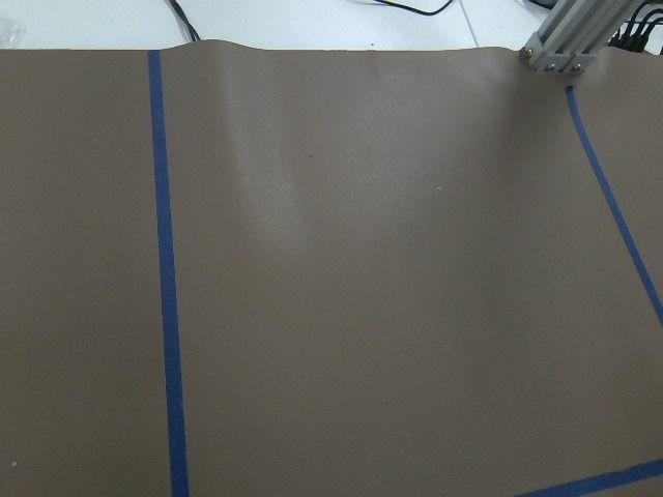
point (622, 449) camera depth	357 mm
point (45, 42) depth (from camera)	518 mm
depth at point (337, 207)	390 mm
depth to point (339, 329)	352 mm
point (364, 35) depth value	618 mm
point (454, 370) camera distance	356 mm
